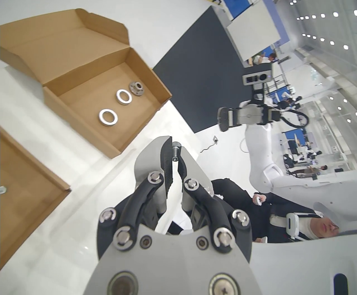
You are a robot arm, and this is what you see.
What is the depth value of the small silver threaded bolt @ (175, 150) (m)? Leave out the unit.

0.131

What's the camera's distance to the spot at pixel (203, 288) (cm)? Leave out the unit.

4.6

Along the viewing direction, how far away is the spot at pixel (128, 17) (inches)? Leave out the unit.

65.3

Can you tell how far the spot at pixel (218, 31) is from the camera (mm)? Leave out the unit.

807

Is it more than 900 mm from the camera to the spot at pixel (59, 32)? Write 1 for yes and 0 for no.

0

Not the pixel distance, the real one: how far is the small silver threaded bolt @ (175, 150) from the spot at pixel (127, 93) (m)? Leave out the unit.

0.403

